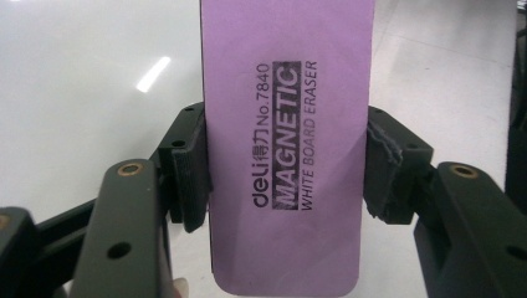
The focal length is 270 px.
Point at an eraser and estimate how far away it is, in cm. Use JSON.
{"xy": [287, 47], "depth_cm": 8.1}
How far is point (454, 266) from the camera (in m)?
0.06
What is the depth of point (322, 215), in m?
0.09
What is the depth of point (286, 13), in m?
0.08
